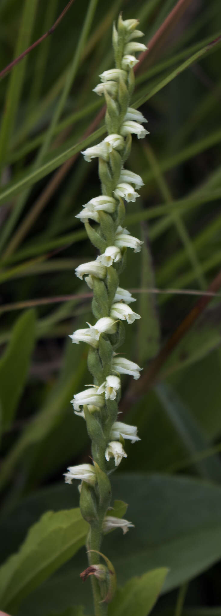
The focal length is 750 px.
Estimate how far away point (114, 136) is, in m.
0.135
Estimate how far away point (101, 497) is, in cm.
13.7
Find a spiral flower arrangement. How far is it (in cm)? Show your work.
Pixel: (108, 303)
Edges: (95, 610), (121, 15)
Size in pixels = √((121 − 95)² + (610 − 15)²) = 596 px
Real size ≈ 11.0 cm
Depth = focal length × real size / size in pixels = 750 × 11.0 / 596 = 13.8 cm
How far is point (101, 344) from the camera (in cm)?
13.5
